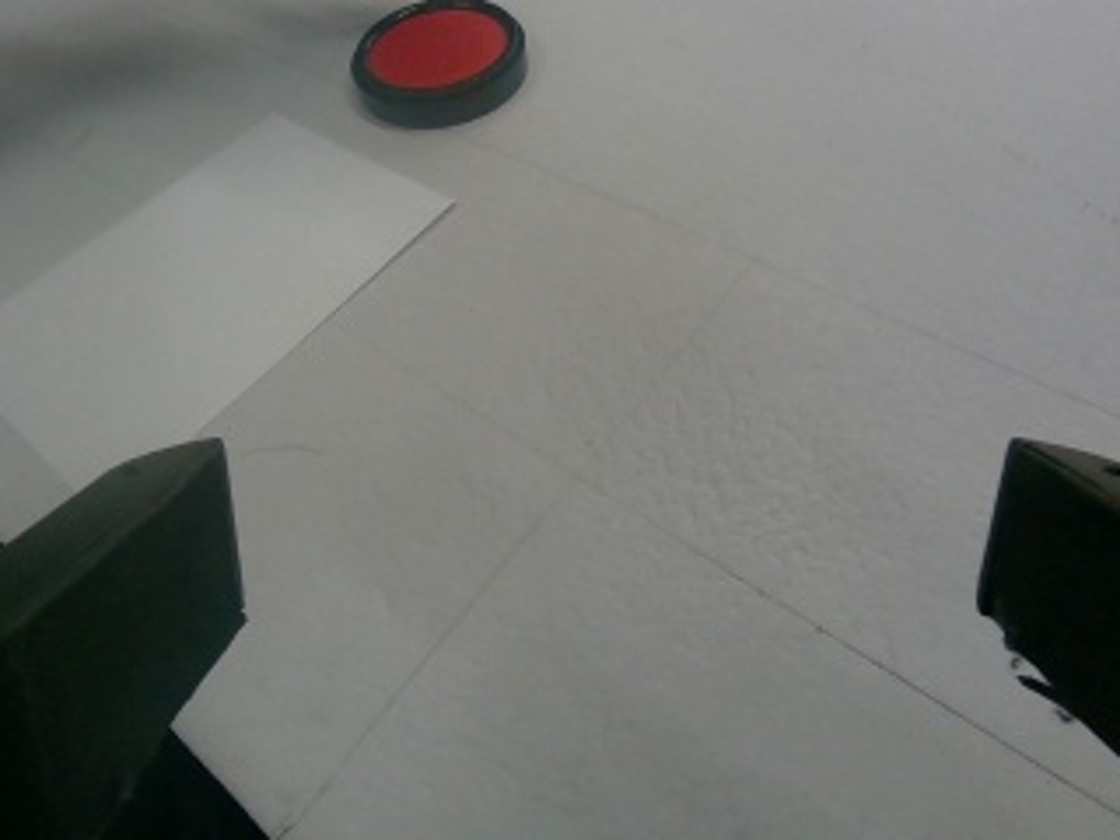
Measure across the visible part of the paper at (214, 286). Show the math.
Actual size: about 14.7 cm
Opposite edges: (15, 426), (382, 169)
Size in pixels = sqrt((382 - 15)^2 + (426 - 169)^2) = 448 px
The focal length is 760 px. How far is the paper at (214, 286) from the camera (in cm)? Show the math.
Depth = focal length * actual size / size in pixels = 760 * 14.7 / 448 = 24.9 cm
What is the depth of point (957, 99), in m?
0.263
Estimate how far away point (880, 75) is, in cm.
27.5
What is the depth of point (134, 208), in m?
0.283
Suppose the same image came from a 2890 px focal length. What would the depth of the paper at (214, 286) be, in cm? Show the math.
Depth = focal length * actual size / size in pixels = 2890 * 14.7 / 448 = 94.8 cm
